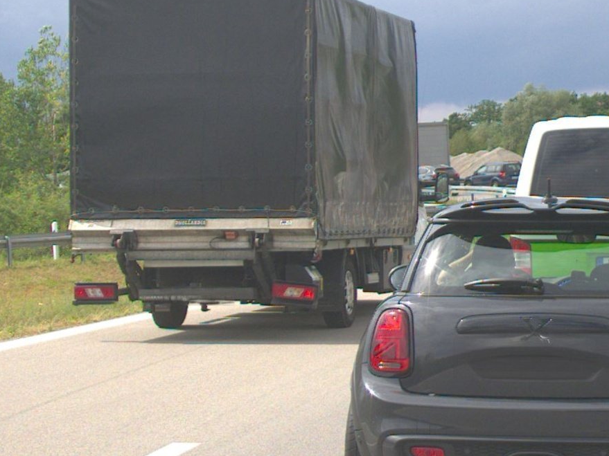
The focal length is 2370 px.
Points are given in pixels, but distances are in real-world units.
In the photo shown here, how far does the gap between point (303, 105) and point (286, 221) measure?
3.40ft

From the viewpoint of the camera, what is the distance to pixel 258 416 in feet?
49.5

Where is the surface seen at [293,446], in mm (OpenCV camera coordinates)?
(-62, 1226, 13426)

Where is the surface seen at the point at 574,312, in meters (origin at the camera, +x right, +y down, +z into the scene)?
(1.12, 0.35, 9.88)

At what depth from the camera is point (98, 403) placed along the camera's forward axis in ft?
52.9

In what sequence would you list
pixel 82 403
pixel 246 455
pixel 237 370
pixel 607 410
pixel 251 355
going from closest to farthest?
pixel 607 410
pixel 246 455
pixel 82 403
pixel 237 370
pixel 251 355

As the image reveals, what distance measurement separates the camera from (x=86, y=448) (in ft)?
44.3

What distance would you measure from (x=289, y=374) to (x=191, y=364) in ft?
4.10

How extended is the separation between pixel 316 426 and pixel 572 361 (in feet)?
15.3

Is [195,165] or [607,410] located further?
[195,165]

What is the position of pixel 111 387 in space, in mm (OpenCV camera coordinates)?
(-1394, 1149, 17278)

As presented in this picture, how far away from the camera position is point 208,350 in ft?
68.3

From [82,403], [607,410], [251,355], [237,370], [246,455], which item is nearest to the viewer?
[607,410]

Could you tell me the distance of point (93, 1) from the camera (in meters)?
21.5

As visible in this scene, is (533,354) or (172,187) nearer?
(533,354)

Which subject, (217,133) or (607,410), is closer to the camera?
(607,410)

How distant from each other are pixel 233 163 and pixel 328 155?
84 cm

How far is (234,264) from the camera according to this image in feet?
69.6

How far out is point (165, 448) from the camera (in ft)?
44.0

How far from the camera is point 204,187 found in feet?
69.3

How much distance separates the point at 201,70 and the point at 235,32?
1.49 ft

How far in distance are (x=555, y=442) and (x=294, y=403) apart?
6.22 m

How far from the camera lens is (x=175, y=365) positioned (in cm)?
1930
